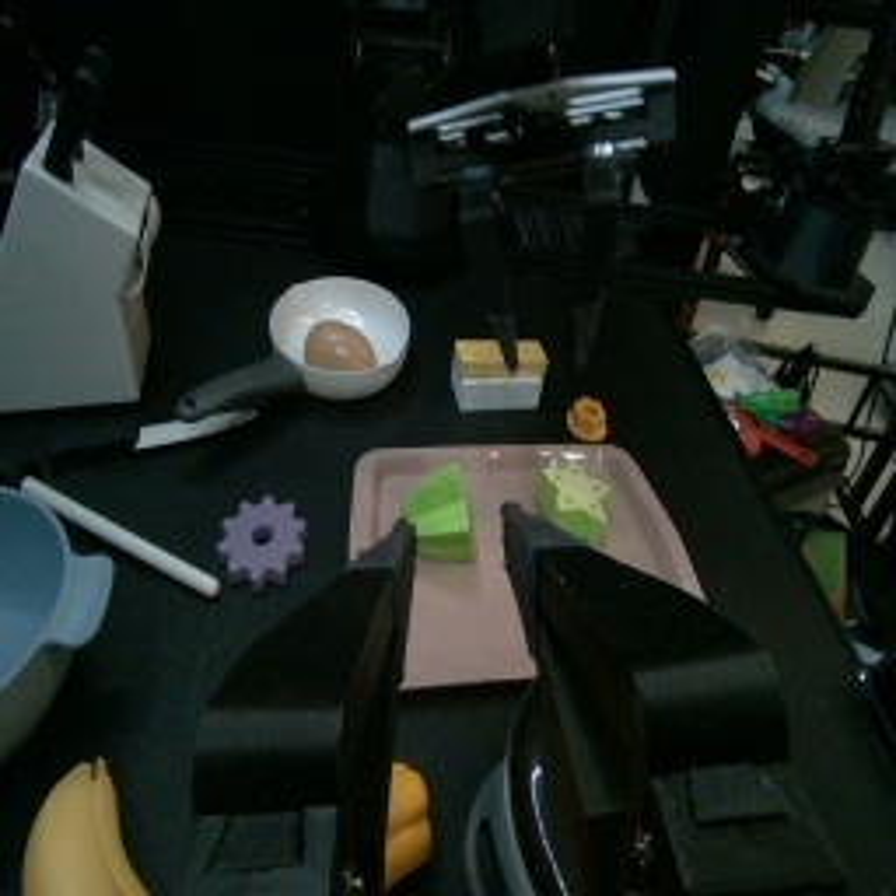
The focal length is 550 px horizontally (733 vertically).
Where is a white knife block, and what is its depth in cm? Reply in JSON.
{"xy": [71, 257], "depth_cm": 34.6}
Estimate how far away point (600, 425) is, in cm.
45.1
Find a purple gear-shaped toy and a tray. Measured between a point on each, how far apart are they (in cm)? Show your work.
Purple gear-shaped toy: at (260, 547), depth ≈ 33.4 cm
Tray: at (463, 621), depth ≈ 32.8 cm
Offset across the image ≈ 12.8 cm
Depth offset = 33.4 − 32.8 = 0.6 cm
Total distance = √(offset across the image² + depth offset²) = √(12.8² + 0.6²) = 12.8 cm
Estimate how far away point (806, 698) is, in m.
0.328
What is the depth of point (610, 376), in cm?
51.1
